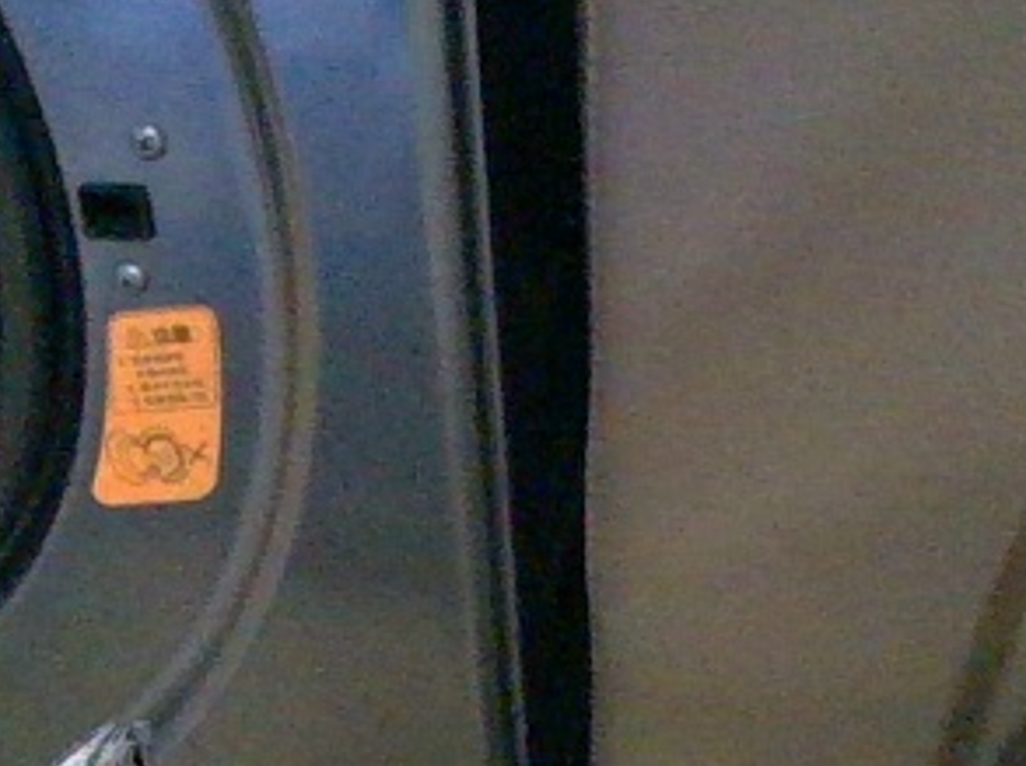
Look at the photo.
the yellow sticker how wide
Report lengths in mm. Answer: 33 millimetres
